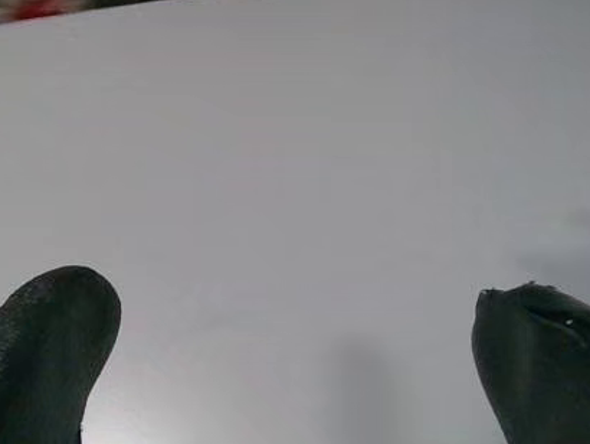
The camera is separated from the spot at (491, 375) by 99 millimeters.
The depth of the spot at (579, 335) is 79 millimeters.
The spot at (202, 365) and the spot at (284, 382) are 30 millimeters apart.
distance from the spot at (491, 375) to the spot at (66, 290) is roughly 70 millimeters
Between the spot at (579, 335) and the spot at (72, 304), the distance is 69 millimeters.
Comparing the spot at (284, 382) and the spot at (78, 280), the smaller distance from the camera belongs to the spot at (78, 280).
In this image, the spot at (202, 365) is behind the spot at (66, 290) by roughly 117 millimeters.
